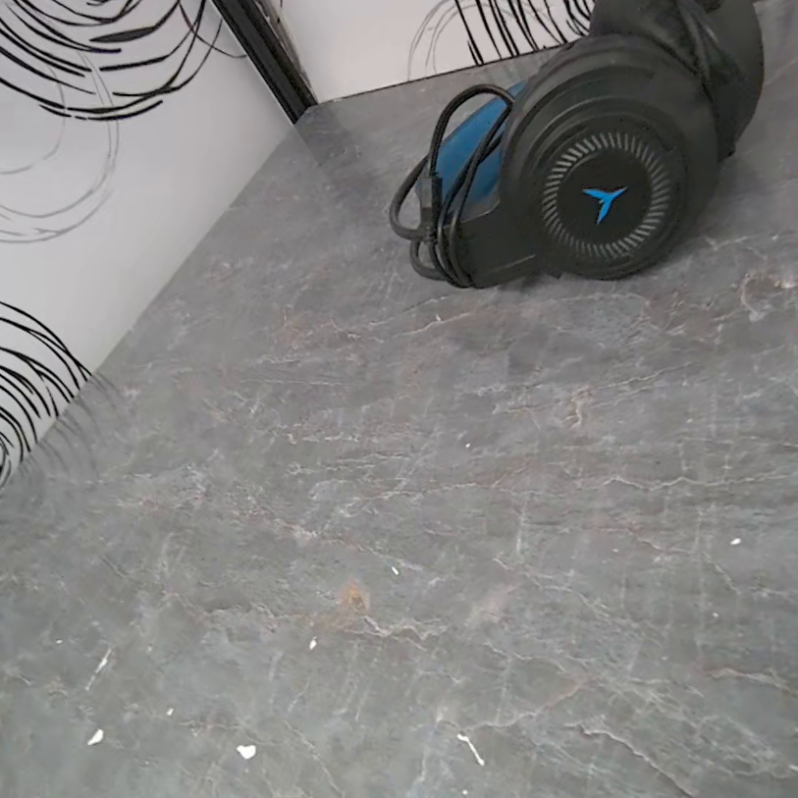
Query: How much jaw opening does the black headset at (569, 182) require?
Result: 3.8 inches.
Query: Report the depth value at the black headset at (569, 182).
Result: 11.9 inches.
